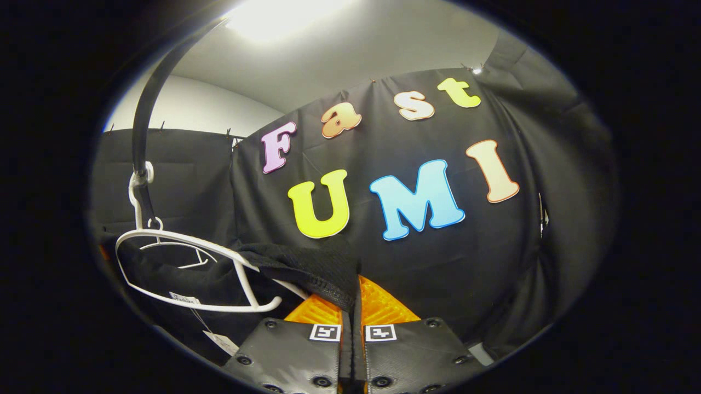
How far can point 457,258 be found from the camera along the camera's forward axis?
56.2 centimetres

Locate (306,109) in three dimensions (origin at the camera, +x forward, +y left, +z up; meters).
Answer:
(0.991, 0.304, 0.698)

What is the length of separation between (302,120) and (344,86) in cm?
201.1

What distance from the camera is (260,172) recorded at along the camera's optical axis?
3.267 feet

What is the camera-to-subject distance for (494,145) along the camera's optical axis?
559 mm

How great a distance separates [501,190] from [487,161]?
15.7 cm

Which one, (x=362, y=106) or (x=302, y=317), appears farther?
(x=362, y=106)

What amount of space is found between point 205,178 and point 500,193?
1.744m

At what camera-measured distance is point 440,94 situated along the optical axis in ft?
2.306

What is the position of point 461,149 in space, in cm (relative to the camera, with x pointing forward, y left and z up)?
(63.5, -48.5, 26.3)

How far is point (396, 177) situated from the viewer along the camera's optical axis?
719 millimetres

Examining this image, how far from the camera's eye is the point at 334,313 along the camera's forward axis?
8.3cm

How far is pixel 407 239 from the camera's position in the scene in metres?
0.646

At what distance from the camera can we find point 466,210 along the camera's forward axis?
1.930 feet

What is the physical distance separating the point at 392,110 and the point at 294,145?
59.8 centimetres

